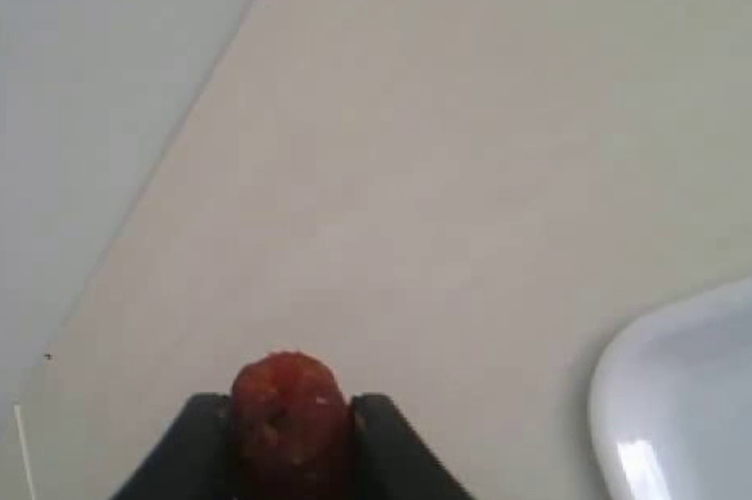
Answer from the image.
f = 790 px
**the white tray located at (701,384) less than 9 cm from the end effector fingertips
Write 1 for yes and 0 for no.**
0

